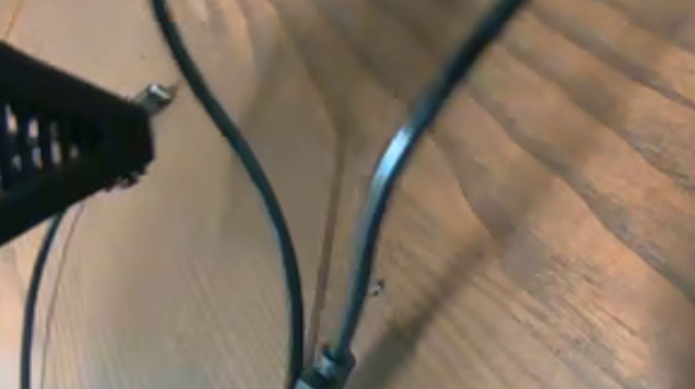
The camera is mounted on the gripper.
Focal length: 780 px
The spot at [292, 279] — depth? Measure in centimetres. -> 22.9
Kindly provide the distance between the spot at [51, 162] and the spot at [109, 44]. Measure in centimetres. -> 29.0
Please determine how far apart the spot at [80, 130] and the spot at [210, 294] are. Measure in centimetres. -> 8.8
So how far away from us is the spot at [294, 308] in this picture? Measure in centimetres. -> 22.3
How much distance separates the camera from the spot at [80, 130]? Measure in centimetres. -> 20.2
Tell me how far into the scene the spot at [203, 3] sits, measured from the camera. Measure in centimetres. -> 36.2
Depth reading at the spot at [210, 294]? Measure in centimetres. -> 27.3
